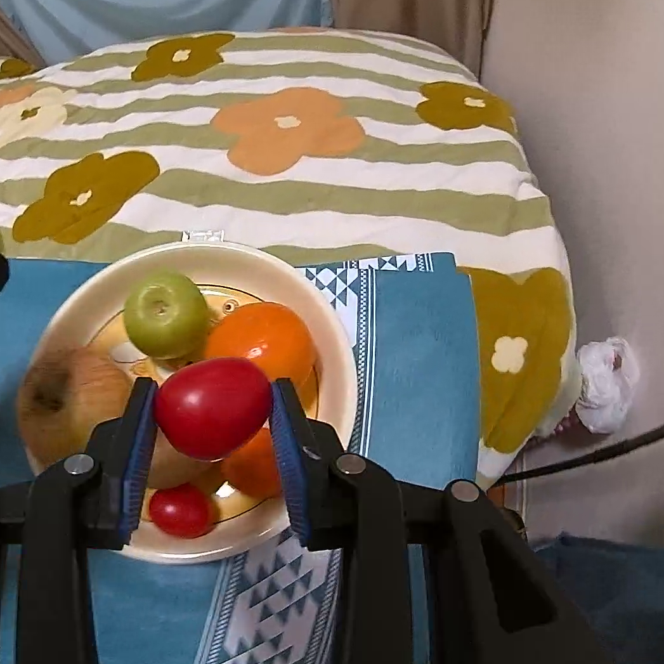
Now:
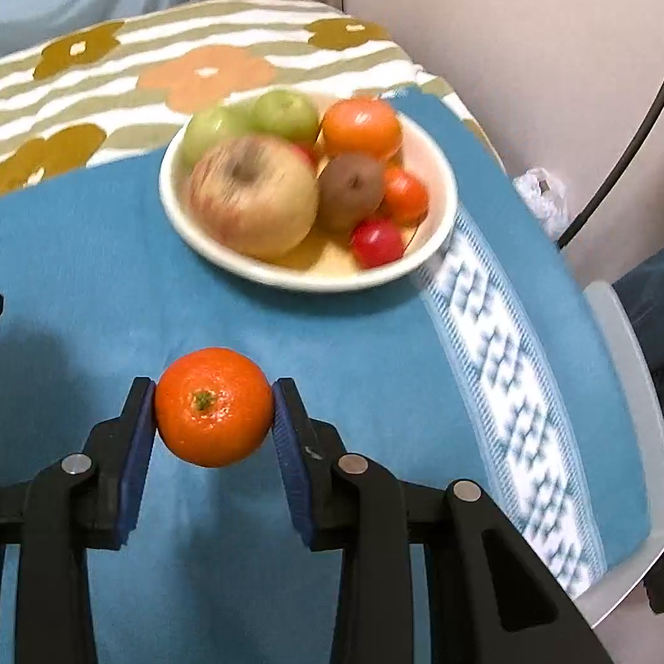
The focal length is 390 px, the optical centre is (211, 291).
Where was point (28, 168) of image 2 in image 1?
[81, 185]
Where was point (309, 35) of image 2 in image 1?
[420, 100]
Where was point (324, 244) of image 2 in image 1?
hidden
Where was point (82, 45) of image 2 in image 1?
[186, 53]
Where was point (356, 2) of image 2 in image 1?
[493, 67]
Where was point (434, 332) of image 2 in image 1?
[202, 603]
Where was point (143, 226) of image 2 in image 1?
hidden
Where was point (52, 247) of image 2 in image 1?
out of view
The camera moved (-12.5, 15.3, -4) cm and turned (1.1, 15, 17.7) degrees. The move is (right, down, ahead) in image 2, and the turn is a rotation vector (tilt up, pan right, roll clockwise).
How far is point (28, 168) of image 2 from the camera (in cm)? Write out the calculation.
Match in image 1: (81, 185)
Lens distortion: too large to triangulate
Estimated depth ≈ 64.6 cm
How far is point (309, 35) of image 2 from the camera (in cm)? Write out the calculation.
Match in image 1: (420, 100)
Lens distortion: too large to triangulate
Estimated depth ≈ 78.3 cm
